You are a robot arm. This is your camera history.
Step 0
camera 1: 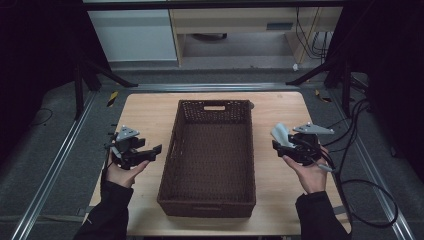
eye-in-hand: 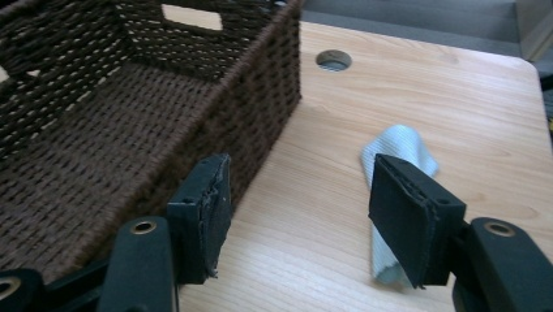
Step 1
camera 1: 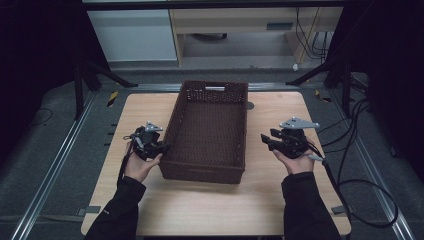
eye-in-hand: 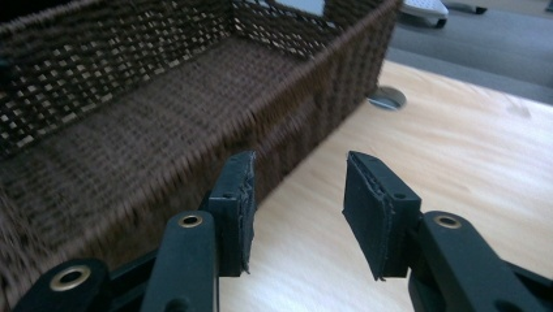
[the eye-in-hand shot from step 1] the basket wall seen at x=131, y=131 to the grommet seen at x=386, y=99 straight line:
31.4 cm
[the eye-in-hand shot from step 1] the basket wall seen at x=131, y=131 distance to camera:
32.4 cm
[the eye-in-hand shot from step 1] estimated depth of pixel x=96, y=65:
33.0 cm
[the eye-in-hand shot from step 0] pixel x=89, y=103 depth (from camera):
35.2 cm
